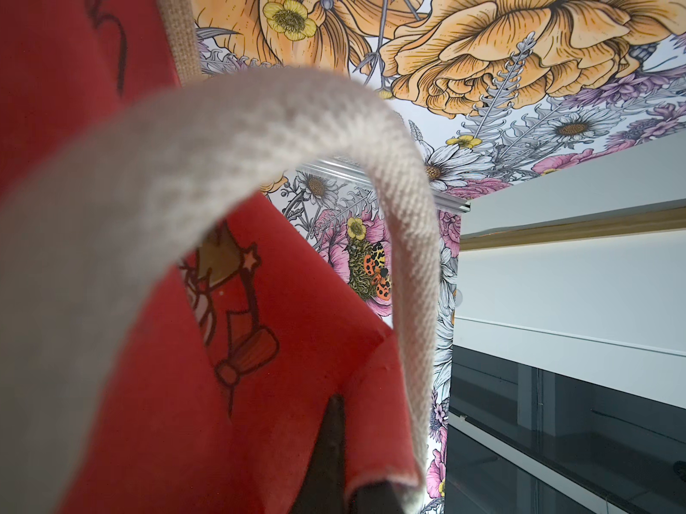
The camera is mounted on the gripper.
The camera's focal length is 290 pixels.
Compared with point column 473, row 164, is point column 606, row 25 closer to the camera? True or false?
True.
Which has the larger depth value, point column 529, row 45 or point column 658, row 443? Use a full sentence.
Of point column 529, row 45 and point column 658, row 443, the more distant from the viewpoint is point column 658, row 443.
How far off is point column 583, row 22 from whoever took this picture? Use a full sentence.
From the viewpoint of this photo, point column 583, row 22 is 329 mm away.
